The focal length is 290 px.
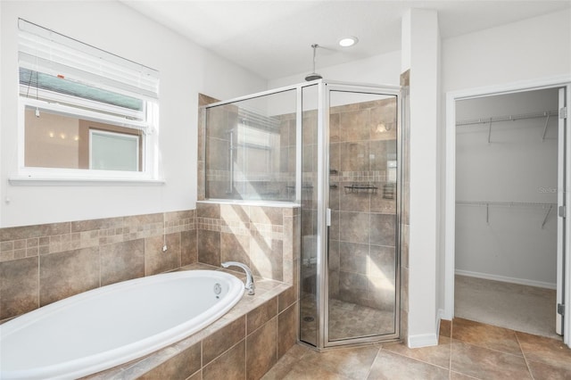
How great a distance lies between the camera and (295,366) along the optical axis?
76.4 inches

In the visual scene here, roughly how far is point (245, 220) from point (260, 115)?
0.92 metres

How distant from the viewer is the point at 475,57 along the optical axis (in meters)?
2.48

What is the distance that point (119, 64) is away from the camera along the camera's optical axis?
216 cm

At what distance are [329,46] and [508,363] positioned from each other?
2930 mm

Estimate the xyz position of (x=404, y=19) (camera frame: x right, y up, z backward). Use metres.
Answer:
(0.94, 1.34, -2.26)

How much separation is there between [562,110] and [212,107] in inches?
115

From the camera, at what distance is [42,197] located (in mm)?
1766

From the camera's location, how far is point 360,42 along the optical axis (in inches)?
106

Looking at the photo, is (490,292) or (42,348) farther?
(490,292)

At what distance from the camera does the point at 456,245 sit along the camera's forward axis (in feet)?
12.7

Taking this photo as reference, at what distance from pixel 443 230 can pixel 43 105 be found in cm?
320

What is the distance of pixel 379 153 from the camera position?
229cm

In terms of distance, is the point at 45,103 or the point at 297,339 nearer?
the point at 45,103

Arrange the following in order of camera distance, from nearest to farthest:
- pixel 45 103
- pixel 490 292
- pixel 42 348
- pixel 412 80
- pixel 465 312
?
pixel 42 348 < pixel 45 103 < pixel 412 80 < pixel 465 312 < pixel 490 292

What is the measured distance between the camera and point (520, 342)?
2.22 metres

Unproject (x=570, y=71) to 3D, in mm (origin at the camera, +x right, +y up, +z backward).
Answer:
(2148, 891, -2164)

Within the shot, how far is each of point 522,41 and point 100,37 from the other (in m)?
3.23

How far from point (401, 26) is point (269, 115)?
1331mm

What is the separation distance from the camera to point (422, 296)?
2.21 meters

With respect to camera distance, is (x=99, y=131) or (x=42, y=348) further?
(x=99, y=131)

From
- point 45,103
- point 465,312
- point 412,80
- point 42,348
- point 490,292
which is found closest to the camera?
point 42,348

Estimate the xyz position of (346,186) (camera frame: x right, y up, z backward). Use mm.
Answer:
(487, 25, -2289)
